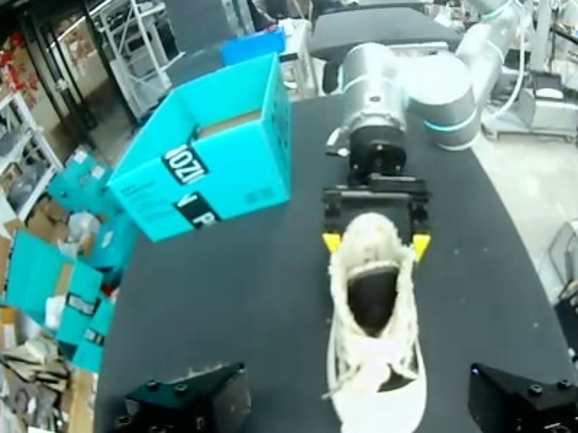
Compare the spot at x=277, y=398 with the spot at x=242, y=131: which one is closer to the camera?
The spot at x=277, y=398
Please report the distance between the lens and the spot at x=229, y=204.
50.9 cm
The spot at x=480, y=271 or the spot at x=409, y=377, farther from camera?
The spot at x=480, y=271
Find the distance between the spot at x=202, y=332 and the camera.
39.0 cm
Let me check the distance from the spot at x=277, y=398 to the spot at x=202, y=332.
14.6 cm
